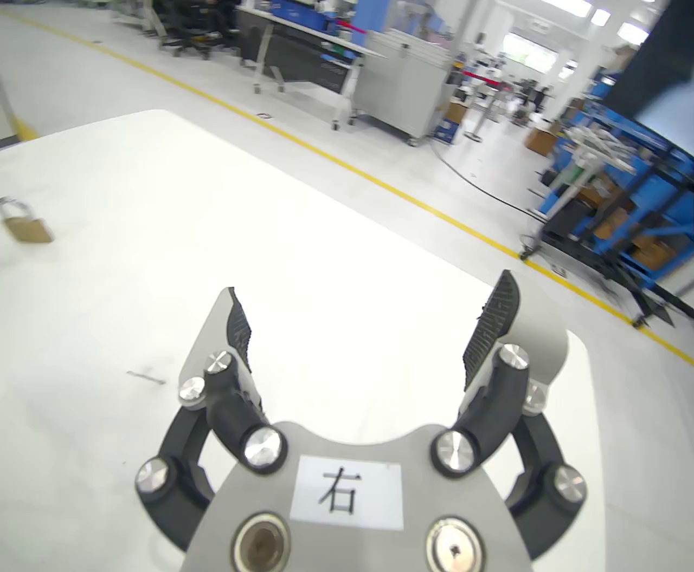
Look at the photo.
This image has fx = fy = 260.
From the viewpoint of this photo, pixel (386,164) is 95.0 inches away.
Of the two, pixel (611,401) and pixel (289,409), the one nearest the camera is pixel (289,409).
Between pixel (178,259) and pixel (583,235), the one more in the foreground is pixel (178,259).
The photo places pixel (177,277) at a depth of 11.6 inches.
The scene depth at pixel (167,335) is 9.8 inches.
